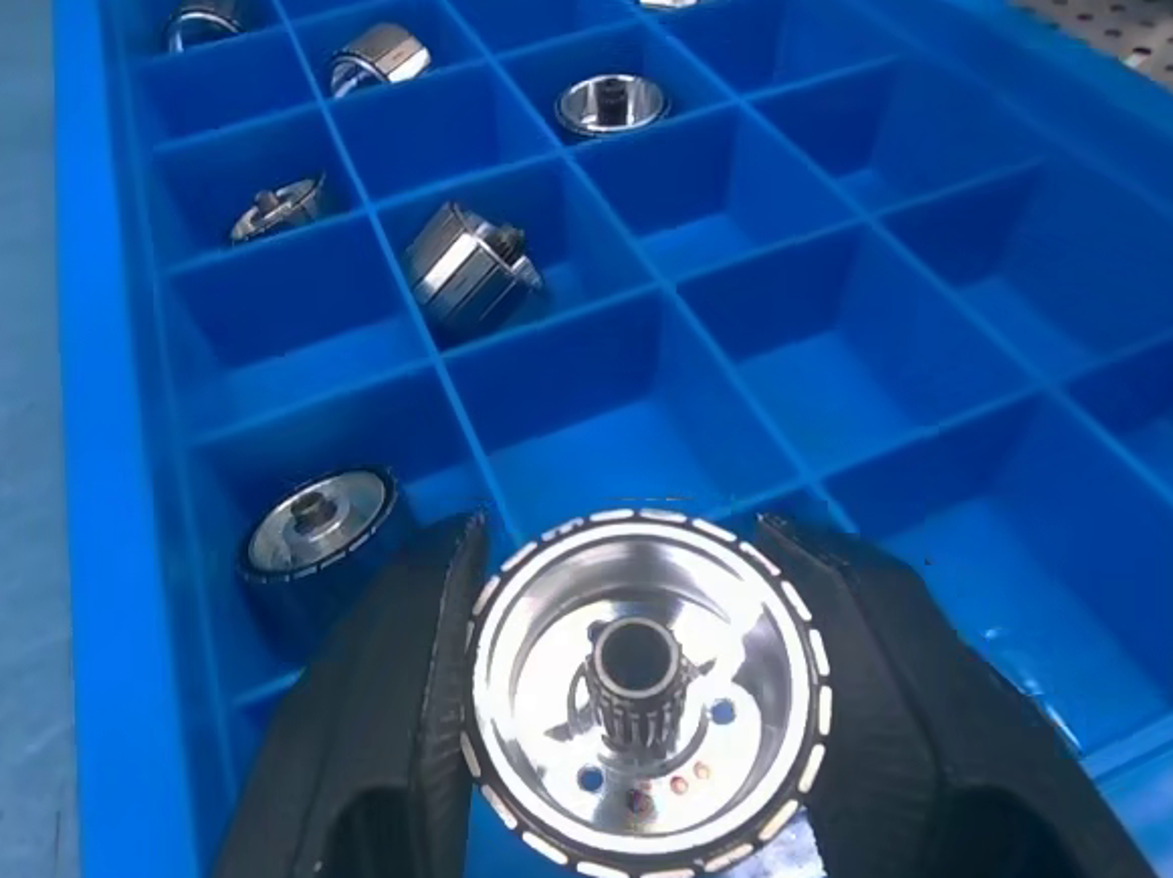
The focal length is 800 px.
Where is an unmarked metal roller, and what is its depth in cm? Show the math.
Pixel: (651, 705)
Opposite edges: (471, 685), (831, 711)
Size in the image = √((831 − 471)² + (711 − 685)²) = 361 px
Real size ≈ 3.5 cm
Depth = focal length × real size / size in the image = 800 × 3.5 / 361 = 7.8 cm
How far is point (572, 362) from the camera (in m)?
0.18
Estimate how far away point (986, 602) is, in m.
0.15
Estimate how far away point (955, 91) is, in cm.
20.3
